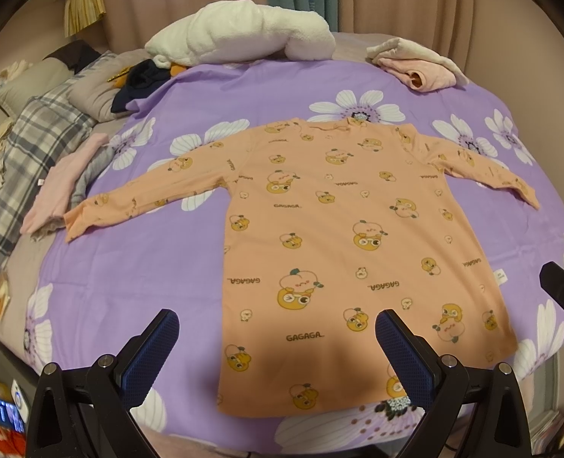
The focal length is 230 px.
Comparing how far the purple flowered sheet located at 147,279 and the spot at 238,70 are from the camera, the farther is the spot at 238,70.
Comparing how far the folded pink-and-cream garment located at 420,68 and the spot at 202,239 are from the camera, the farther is the folded pink-and-cream garment located at 420,68.
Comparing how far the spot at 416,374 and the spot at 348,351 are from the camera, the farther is the spot at 348,351.
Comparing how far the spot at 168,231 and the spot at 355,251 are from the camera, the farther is the spot at 168,231.
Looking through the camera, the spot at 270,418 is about 16.2 cm away.
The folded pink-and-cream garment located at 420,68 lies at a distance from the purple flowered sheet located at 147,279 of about 76.6 cm.
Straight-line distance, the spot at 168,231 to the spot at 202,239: 5.9 cm.
